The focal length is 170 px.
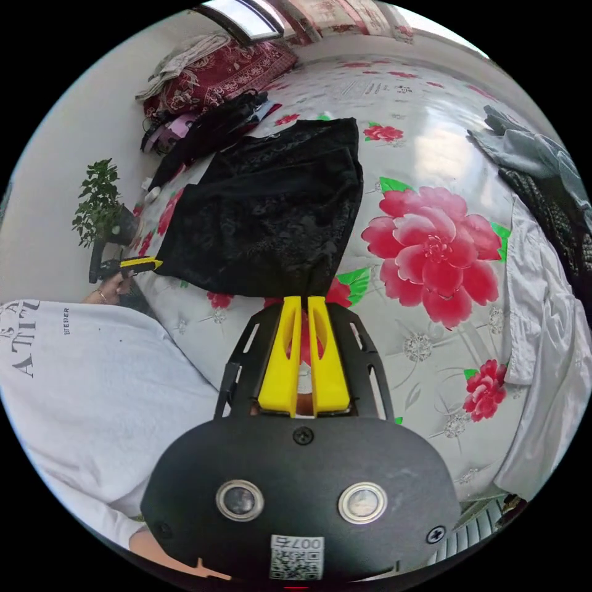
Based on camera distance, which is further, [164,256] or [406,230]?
[164,256]

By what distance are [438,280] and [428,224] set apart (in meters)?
0.10

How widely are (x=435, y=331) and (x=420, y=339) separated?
1.01 inches

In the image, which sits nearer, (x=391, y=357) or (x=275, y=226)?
(x=391, y=357)

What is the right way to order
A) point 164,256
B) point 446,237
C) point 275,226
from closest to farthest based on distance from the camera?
point 446,237 < point 275,226 < point 164,256

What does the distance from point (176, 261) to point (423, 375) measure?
65.3 centimetres

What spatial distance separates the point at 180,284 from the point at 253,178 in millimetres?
372

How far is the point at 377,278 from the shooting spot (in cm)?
25.3

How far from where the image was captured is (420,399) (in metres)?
0.20

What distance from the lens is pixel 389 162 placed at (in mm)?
271

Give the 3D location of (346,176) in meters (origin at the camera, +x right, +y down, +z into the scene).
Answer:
(0.095, -0.238, 0.271)

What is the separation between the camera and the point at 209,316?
382mm

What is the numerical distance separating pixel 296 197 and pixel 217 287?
264 millimetres

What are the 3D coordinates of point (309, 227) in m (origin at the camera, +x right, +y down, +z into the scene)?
(0.024, -0.138, 0.302)

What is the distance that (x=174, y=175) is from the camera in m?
0.78

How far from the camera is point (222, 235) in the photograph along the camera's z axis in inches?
14.94

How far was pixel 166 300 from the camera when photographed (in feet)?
1.56

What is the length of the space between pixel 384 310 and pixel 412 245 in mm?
118

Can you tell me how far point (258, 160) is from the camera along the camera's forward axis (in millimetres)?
432

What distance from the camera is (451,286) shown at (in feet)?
0.67

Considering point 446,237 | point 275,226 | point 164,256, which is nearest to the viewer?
point 446,237

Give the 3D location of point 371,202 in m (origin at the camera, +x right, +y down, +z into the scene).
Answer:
(0.139, -0.185, 0.275)

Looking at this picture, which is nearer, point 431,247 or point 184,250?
point 431,247
